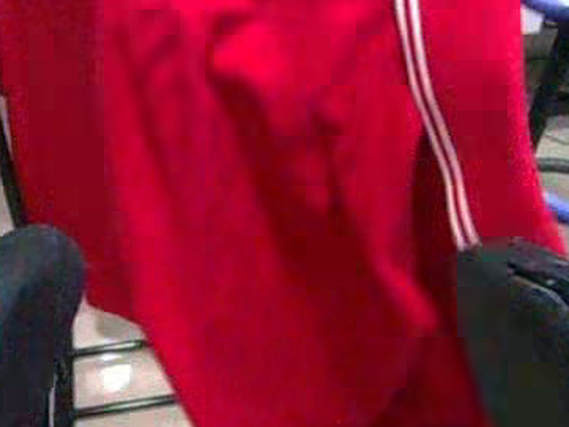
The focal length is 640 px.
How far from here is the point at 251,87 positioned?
276mm

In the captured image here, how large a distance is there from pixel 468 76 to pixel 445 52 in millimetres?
12

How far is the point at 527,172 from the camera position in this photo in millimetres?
254

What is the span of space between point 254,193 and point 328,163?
0.153 ft

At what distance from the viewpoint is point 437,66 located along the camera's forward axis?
248 millimetres

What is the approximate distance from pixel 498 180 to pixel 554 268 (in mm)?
183

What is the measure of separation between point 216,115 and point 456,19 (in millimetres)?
112

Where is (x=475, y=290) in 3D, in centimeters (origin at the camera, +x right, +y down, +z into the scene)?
(2.7, 1.1, 9.4)

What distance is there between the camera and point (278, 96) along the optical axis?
0.276m

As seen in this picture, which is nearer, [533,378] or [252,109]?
[533,378]

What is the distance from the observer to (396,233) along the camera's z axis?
0.294 m

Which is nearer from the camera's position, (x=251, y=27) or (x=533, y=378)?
(x=533, y=378)

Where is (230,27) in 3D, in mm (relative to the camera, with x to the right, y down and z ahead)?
(-23, -80, 272)

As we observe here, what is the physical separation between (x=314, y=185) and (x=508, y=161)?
0.084 metres

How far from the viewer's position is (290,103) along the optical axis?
27.6 cm

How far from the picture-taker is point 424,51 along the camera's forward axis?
0.810ft

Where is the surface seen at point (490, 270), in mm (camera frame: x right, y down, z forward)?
(28, 8, 89)

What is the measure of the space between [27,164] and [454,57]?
2.452 ft

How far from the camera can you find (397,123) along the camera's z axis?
0.270 meters

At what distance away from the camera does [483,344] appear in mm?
92
